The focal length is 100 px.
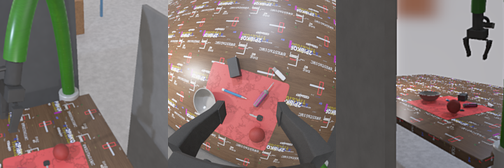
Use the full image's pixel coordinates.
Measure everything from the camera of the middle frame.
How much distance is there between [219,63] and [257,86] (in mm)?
177

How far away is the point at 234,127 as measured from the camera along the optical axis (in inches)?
14.29

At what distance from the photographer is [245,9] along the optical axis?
14.42 inches

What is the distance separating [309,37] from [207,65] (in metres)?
0.422

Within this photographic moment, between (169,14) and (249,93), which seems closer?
(249,93)

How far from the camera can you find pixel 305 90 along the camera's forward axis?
1.040 feet

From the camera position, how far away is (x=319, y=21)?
30.3cm

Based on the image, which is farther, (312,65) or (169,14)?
(169,14)

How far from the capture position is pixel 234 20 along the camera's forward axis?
14.72 inches

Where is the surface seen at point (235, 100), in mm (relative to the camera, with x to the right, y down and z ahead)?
(-58, 58, 363)

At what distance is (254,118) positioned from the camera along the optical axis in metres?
0.348

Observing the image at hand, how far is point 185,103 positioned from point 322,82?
0.599 metres

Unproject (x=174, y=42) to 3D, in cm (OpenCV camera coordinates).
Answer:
(-47.6, -25.0, 45.0)

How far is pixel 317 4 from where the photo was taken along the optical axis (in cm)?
30.1

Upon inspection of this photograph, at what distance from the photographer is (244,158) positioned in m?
0.354

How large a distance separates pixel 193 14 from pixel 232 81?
48.5 centimetres

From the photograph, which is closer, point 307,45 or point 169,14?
point 307,45

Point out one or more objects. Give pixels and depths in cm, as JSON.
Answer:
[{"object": "ball", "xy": [256, 134], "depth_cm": 29.3}, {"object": "screwdriver", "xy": [261, 97], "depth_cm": 32.6}, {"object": "bowl", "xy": [203, 100], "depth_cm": 38.6}, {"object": "pen", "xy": [233, 93], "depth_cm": 35.5}, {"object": "key", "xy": [258, 117], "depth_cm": 34.3}, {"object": "block", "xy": [234, 67], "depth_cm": 33.5}]
